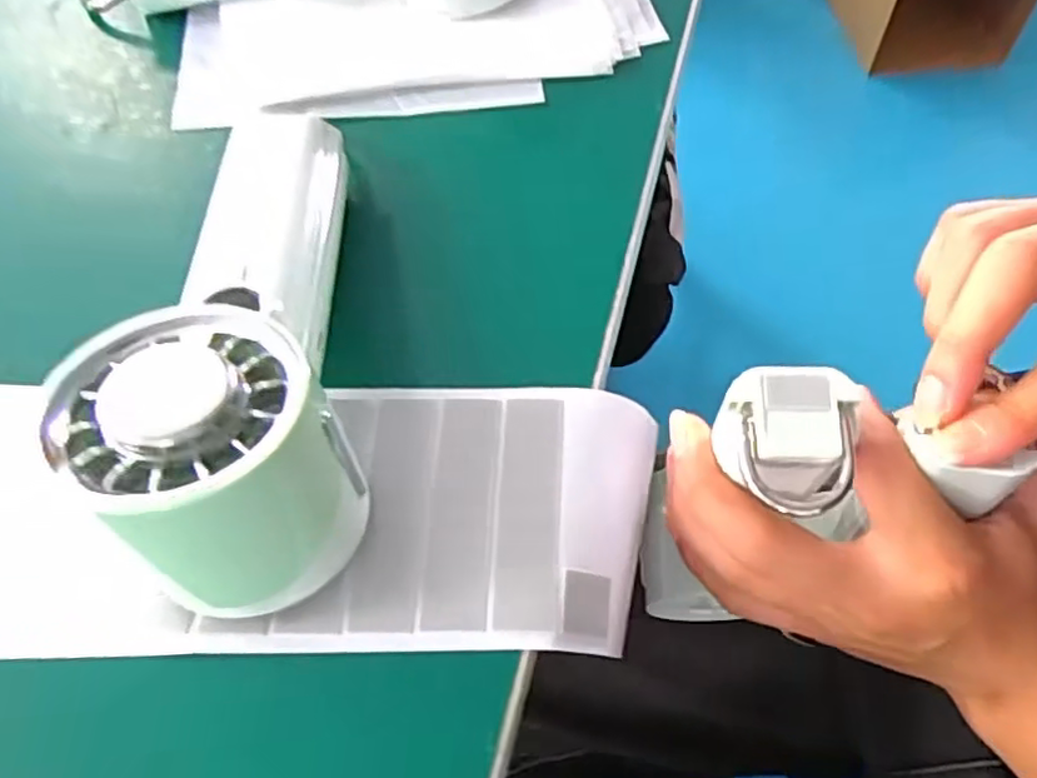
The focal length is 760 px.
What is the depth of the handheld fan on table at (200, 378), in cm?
24.3
